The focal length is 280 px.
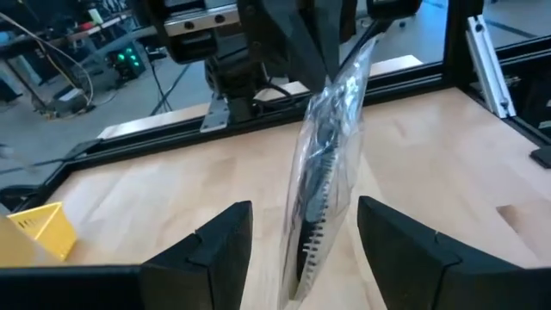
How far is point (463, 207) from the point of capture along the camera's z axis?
10.79 inches

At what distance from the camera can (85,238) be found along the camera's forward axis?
1.233ft

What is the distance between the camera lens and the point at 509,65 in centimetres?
43.2

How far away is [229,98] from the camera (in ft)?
1.598

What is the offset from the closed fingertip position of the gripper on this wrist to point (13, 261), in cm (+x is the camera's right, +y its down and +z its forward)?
(-11.9, 2.3, 0.4)

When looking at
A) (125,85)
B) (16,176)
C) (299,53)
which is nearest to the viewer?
(299,53)

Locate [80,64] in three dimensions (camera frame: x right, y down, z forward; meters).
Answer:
(-2.772, -1.318, 3.874)

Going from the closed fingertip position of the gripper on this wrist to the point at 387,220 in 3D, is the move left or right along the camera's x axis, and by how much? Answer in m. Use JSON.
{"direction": "right", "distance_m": 0.023}

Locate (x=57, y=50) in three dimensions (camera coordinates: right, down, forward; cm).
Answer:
(-293.1, -143.0, 366.4)

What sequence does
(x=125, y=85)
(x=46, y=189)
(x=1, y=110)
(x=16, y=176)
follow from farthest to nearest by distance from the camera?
1. (x=1, y=110)
2. (x=125, y=85)
3. (x=16, y=176)
4. (x=46, y=189)

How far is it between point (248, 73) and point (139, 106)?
3.224m

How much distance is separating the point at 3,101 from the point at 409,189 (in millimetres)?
6335

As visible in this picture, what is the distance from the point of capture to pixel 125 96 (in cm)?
368.7

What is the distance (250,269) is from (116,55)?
4877 mm

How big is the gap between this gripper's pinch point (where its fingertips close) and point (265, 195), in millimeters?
252

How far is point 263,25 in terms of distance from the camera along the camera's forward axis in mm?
173

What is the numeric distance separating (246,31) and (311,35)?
0.049 m

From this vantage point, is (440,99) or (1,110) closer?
(440,99)

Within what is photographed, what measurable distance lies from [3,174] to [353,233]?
11.745 feet

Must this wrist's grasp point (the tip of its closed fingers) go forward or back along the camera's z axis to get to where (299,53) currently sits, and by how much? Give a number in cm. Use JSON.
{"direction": "forward", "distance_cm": 3.5}

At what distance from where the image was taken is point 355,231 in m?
0.284

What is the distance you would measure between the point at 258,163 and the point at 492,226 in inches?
11.21

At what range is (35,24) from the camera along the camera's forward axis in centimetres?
350.3

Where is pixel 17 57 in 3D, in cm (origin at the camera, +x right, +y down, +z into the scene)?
(-343.1, -132.8, 364.4)

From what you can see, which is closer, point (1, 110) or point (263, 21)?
point (263, 21)

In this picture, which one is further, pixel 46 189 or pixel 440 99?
pixel 46 189

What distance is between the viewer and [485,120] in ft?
1.212
